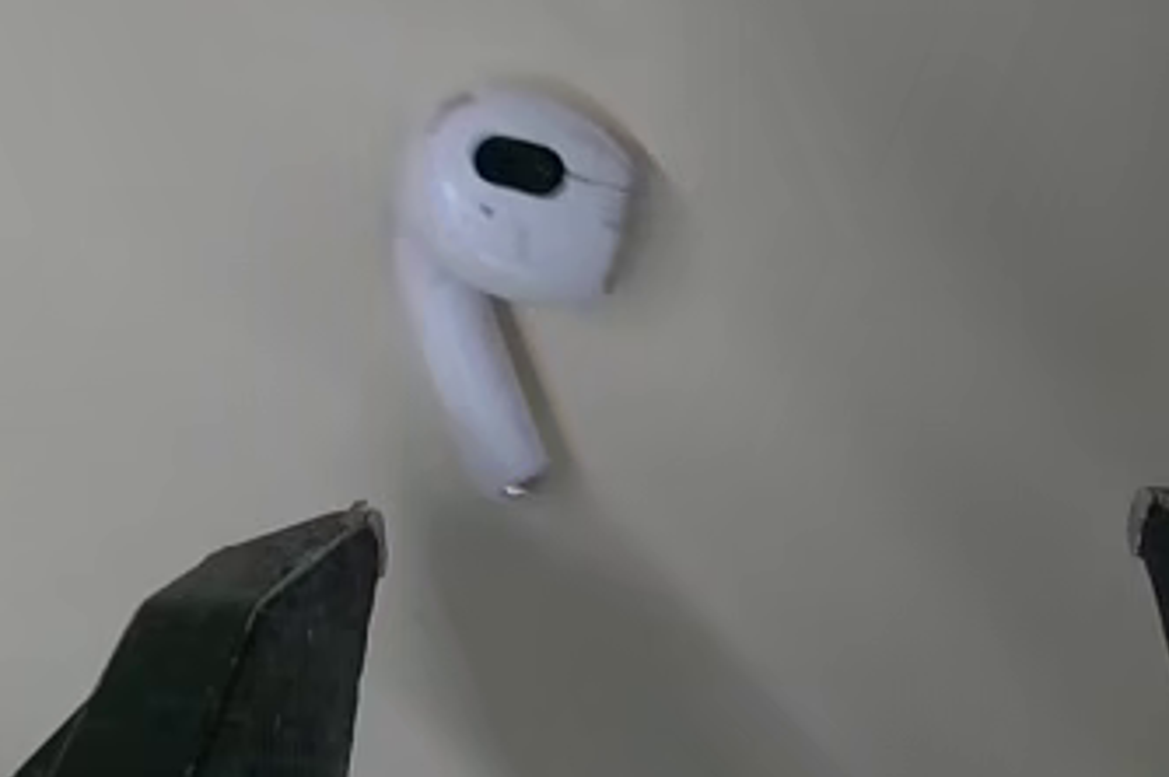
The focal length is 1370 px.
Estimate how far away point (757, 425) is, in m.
0.110
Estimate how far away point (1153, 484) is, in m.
0.109
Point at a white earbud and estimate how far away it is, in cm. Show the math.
Pixel: (512, 187)
Opposite edges: (445, 406), (547, 100)
Apparent size = sqrt((547 - 445)**2 + (406 - 100)**2) = 323 px
True size ~ 2.5 cm
Distance = focal length * true size / apparent size = 1370 * 2.5 / 323 = 10.6 cm
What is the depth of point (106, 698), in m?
0.070
